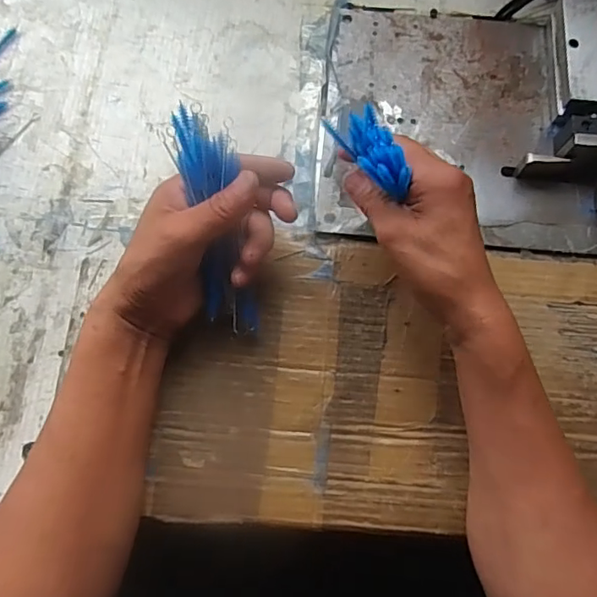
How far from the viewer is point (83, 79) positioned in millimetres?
481

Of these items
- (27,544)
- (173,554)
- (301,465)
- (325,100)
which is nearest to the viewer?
(27,544)

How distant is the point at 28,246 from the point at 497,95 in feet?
1.388

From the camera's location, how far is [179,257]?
0.344 metres

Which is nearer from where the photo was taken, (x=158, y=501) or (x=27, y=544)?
(x=27, y=544)

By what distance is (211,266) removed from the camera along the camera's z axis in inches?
14.71

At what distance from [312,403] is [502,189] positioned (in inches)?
9.26

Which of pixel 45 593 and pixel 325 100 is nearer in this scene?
pixel 45 593

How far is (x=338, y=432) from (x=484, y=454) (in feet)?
0.352

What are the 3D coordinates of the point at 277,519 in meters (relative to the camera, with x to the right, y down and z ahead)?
(-0.013, 0.152, 0.393)

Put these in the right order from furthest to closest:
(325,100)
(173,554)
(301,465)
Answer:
(173,554) → (325,100) → (301,465)

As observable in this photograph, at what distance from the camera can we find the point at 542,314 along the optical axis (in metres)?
0.410

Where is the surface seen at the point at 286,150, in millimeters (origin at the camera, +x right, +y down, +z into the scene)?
(-10, -132, 456)

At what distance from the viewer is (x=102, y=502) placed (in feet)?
1.184

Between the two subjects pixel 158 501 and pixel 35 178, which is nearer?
pixel 158 501

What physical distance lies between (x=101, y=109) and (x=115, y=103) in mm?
13

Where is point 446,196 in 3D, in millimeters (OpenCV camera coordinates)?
(90, -63, 311)

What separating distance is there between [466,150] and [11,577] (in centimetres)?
42.9

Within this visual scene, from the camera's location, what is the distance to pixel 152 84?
0.478m

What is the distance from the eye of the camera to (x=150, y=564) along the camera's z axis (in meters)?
0.510

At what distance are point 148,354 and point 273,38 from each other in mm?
315

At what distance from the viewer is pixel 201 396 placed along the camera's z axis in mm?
416

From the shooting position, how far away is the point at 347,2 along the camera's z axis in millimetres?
482
